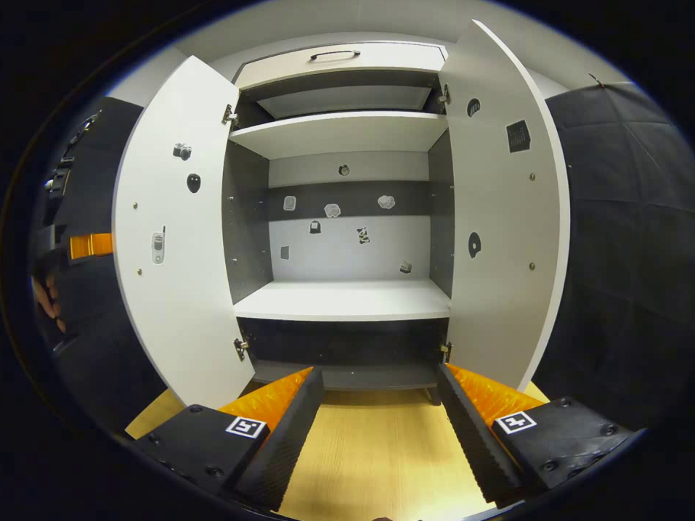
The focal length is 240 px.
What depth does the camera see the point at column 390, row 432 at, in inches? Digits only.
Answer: 13.9
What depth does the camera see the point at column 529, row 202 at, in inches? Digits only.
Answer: 6.1
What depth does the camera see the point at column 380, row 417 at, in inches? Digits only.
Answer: 16.0
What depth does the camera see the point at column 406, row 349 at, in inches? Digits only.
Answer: 21.0
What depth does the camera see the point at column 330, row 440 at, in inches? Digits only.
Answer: 13.4
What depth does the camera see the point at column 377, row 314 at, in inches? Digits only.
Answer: 15.3
